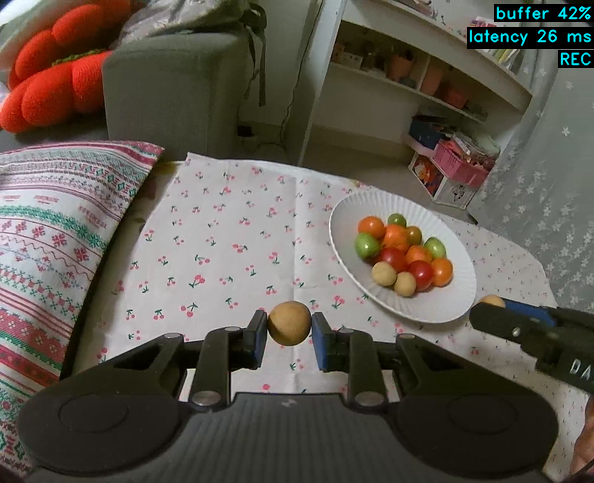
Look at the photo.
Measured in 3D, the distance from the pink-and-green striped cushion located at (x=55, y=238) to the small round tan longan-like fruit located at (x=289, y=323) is 231 mm.
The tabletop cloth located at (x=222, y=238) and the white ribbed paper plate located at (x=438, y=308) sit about 257 mm from each other.
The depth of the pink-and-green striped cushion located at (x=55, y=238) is 191 mm.
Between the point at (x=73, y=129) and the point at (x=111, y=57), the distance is 167 mm.
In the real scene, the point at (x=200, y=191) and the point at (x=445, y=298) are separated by 341 mm, point to point.
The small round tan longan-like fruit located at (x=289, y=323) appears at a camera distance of 140 mm.
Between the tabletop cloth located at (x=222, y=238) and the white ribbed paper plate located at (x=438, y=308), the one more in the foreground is the white ribbed paper plate.
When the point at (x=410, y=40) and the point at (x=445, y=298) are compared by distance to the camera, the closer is the point at (x=445, y=298).
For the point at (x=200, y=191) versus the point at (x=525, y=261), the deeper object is the point at (x=525, y=261).
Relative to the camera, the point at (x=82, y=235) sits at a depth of 217 mm.
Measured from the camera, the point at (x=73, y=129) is 340 mm away.
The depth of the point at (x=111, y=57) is 254 mm.
